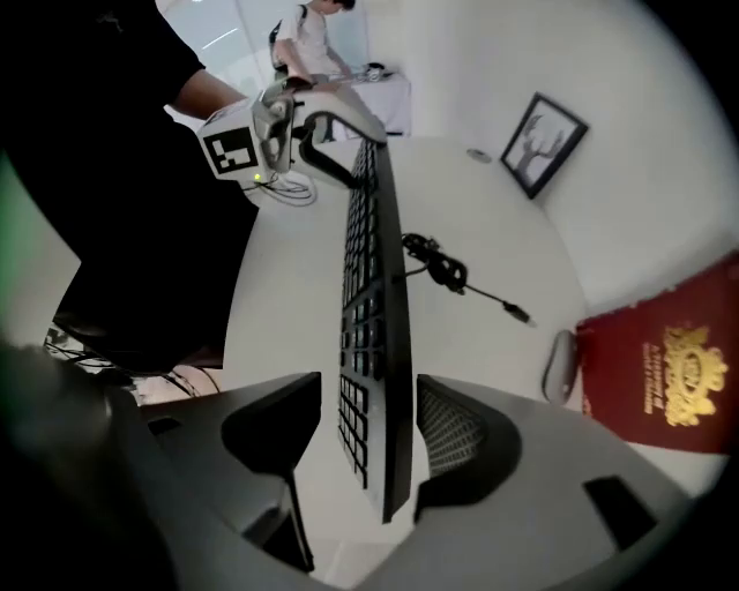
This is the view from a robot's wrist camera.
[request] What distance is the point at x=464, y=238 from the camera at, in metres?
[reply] Close to 0.235 m.
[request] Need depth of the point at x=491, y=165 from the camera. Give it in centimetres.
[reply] 30.8 cm.
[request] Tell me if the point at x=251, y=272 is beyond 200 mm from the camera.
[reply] Yes
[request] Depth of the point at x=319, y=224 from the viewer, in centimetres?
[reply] Looks like 26.3 cm.
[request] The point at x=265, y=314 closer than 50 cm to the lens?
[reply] Yes
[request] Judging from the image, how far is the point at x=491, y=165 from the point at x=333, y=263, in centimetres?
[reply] It's about 43.4 cm.
